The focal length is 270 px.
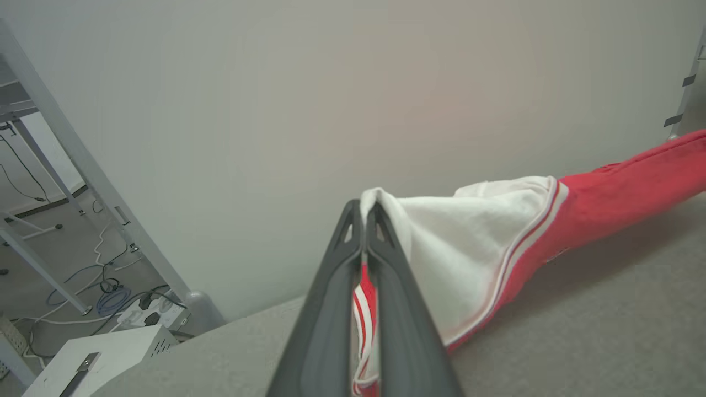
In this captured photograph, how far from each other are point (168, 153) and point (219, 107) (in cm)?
10.9

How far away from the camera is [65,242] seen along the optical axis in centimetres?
154.5

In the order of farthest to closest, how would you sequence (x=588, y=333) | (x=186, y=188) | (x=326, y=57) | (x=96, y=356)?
(x=96, y=356) → (x=186, y=188) → (x=326, y=57) → (x=588, y=333)

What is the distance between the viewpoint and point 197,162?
41.8 cm

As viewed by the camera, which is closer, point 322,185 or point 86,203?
point 322,185

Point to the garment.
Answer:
(475, 243)

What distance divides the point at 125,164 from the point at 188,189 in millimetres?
94

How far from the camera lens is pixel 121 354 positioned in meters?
0.546

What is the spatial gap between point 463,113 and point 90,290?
4.915 ft

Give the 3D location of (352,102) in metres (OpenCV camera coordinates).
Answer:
(-0.002, -0.137, 0.428)

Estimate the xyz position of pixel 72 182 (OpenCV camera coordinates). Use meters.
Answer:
(-2.272, -0.052, 2.059)

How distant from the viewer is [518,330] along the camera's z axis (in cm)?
21.4

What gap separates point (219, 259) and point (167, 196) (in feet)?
0.497

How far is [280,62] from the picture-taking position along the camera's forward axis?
382 millimetres

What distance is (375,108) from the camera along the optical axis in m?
0.440

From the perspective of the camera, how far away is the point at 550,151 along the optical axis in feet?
1.830

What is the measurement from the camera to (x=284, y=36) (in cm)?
36.9

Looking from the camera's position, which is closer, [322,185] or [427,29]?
[427,29]
